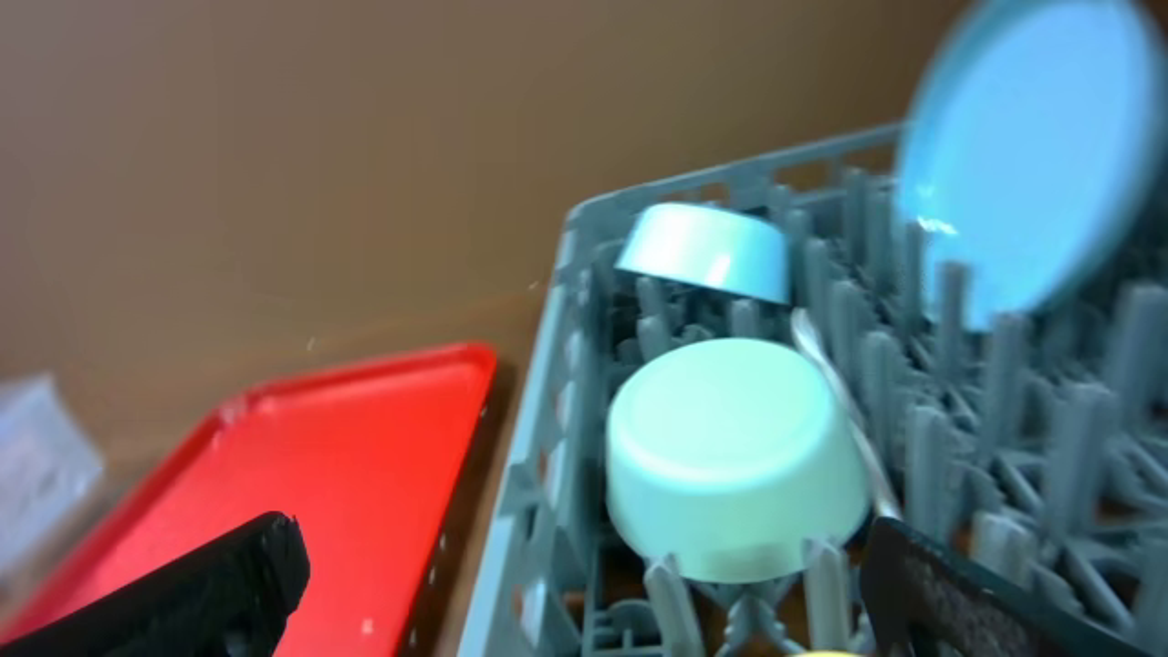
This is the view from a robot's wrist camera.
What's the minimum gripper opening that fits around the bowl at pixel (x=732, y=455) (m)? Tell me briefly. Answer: Roughly 0.102 metres.
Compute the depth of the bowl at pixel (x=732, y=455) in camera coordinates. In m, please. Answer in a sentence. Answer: It's 0.223 metres away.
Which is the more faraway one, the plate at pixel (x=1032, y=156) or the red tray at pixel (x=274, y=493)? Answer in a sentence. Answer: It's the red tray.
